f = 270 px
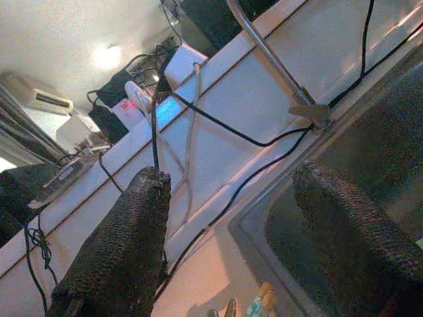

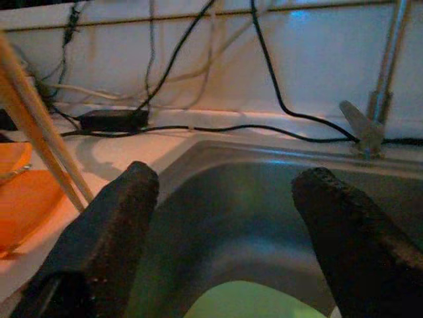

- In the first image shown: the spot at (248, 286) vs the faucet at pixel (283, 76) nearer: the spot at (248, 286)
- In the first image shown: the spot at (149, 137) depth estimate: 49 centimeters
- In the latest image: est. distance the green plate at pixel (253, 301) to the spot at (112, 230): 35 centimeters
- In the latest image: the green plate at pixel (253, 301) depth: 36 centimeters
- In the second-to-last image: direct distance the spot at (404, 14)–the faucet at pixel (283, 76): 33 centimeters
